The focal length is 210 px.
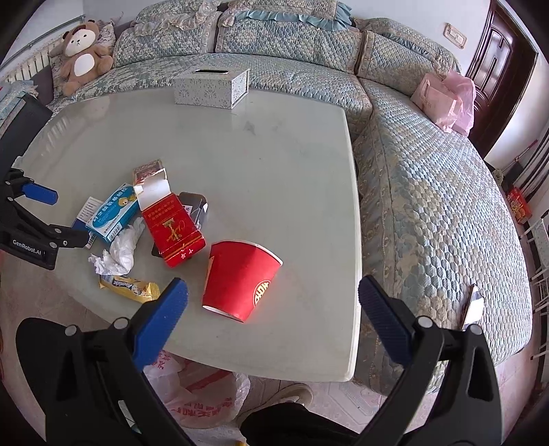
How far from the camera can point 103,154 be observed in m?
0.368

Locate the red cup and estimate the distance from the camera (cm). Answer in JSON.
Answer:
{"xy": [240, 278], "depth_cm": 21.6}

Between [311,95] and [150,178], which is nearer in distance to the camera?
[150,178]

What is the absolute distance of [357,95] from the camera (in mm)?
796

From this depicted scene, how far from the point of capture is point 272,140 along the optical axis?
0.428 m

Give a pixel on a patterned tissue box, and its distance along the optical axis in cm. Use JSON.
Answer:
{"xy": [211, 87], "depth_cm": 44.0}

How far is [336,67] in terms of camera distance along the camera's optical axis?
3.332ft

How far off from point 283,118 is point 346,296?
426 millimetres

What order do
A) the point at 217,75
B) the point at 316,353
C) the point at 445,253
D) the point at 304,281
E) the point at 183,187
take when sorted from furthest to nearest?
the point at 217,75
the point at 445,253
the point at 183,187
the point at 304,281
the point at 316,353

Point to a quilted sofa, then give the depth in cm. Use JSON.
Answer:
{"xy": [428, 191], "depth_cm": 48.8}

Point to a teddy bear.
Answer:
[82,55]

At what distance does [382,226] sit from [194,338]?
52.4 cm

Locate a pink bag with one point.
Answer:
(446, 100)

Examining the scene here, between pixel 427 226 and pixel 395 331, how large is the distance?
47.5 cm

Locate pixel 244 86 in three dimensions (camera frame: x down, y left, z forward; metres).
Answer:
(-0.376, 0.086, 0.508)

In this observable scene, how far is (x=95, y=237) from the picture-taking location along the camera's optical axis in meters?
0.262

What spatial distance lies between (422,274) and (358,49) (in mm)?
1306

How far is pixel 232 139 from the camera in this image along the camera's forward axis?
0.418 metres

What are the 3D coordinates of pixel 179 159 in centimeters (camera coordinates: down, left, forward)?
(-11.9, 18.6, 37.3)

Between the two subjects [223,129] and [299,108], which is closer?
[223,129]

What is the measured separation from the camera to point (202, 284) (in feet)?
0.840

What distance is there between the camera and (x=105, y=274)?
21.0cm

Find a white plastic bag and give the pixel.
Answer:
[202,398]
